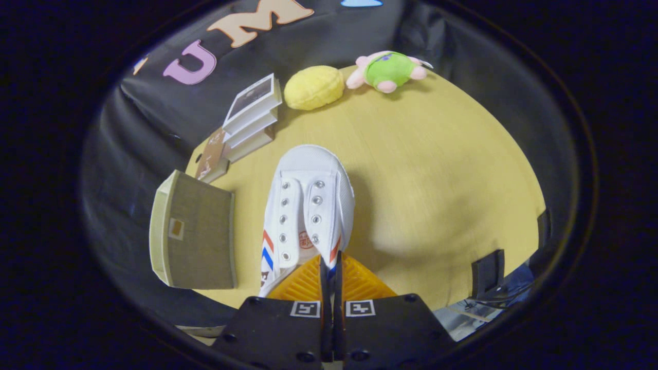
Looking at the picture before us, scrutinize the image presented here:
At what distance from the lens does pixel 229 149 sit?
1.380 ft

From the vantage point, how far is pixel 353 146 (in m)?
0.316

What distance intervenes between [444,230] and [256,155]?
466 millimetres

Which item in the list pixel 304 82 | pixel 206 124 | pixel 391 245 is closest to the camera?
pixel 391 245

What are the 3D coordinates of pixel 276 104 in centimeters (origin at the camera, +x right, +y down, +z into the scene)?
(-13.9, -24.9, 35.0)

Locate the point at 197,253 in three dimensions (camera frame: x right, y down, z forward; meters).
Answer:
(-0.267, 0.140, 0.228)

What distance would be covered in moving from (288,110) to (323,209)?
45.2cm

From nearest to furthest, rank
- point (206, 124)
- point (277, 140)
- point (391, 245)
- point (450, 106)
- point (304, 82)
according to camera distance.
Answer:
point (391, 245) → point (450, 106) → point (304, 82) → point (277, 140) → point (206, 124)

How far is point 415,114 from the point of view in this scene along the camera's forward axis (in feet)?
0.949

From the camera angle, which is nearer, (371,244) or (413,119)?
(371,244)

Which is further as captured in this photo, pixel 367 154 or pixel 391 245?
pixel 367 154

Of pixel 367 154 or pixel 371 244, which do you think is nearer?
pixel 371 244

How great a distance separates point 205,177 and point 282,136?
1.016 ft

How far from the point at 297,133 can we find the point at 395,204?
0.980 feet

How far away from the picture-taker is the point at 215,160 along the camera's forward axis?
1.436 ft

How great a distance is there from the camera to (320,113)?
1.283ft

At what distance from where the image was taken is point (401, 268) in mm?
209

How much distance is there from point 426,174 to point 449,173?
0.042 metres

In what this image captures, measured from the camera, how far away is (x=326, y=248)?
0.422 feet

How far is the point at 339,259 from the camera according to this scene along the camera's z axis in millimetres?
127

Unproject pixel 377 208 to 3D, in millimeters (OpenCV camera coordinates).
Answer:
(70, 30, 258)

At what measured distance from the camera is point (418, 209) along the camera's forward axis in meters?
0.233

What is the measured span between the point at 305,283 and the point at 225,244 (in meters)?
0.323
